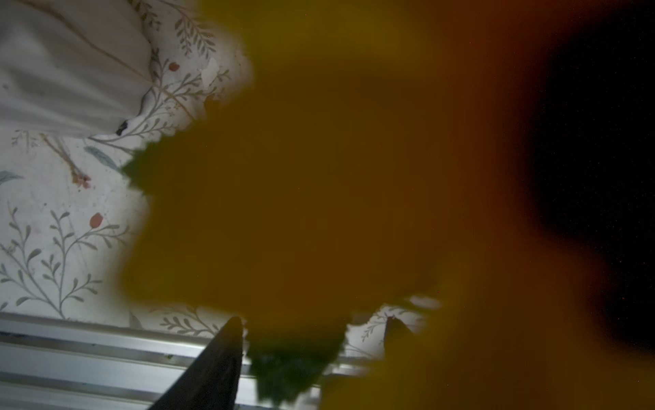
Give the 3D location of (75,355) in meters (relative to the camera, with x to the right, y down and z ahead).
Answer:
(-0.175, 0.104, 0.166)

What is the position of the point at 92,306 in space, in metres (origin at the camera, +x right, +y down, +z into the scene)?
(-0.159, 0.070, 0.162)

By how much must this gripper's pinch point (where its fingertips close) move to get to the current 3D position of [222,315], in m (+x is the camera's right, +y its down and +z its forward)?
(-0.068, 0.025, 0.067)

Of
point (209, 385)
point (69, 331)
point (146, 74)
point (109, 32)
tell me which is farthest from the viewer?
point (69, 331)

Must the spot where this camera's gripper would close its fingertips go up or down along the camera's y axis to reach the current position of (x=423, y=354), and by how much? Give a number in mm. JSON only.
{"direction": "down", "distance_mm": 39}

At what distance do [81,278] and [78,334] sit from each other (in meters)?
0.039

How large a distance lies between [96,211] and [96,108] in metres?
0.070

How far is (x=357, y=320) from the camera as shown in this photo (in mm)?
161

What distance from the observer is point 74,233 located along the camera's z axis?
158 mm

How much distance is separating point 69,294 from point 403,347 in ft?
0.723

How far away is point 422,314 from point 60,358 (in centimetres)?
26.1

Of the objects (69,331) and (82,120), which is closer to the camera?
(82,120)

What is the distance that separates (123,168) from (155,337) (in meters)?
0.112

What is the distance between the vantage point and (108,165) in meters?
0.154

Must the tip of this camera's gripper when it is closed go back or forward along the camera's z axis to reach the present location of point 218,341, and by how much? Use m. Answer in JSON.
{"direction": "back", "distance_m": 0.017}

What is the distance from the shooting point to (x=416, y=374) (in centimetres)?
7.0

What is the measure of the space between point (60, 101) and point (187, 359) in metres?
0.162

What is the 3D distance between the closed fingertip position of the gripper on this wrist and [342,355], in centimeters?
8.8

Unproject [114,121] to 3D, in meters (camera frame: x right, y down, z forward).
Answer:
(-0.124, -0.045, 0.140)

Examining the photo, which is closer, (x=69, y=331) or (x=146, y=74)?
(x=146, y=74)

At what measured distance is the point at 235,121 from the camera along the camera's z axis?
0.490 feet

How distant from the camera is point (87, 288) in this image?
16.1 centimetres

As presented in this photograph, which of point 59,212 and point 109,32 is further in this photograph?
point 59,212

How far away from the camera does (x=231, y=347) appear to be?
0.080 m

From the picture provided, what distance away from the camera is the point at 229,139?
0.493 feet

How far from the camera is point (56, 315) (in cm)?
16.3

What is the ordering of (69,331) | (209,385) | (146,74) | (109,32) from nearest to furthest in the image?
(209,385) < (109,32) < (146,74) < (69,331)
